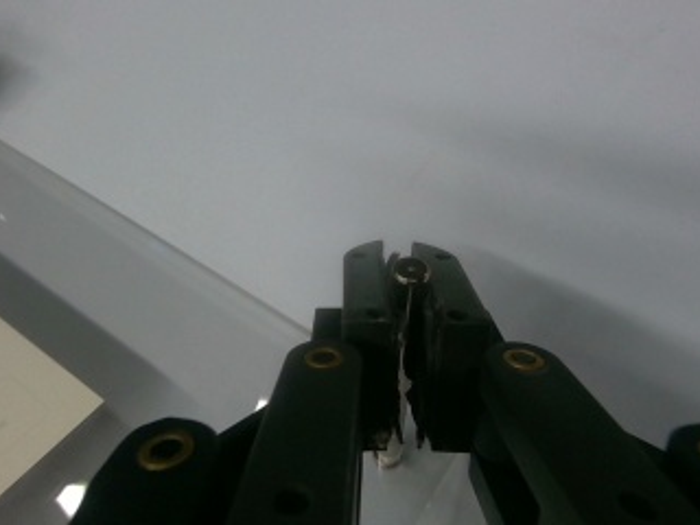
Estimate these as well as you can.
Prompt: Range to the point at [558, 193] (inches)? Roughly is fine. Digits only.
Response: 6

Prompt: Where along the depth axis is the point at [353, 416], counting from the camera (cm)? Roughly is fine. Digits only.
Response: 6

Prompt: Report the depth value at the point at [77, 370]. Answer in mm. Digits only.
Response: 176

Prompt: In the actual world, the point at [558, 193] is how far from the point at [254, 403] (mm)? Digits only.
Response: 112

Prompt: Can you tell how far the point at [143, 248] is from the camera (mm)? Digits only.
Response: 190

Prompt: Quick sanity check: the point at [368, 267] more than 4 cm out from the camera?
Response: yes

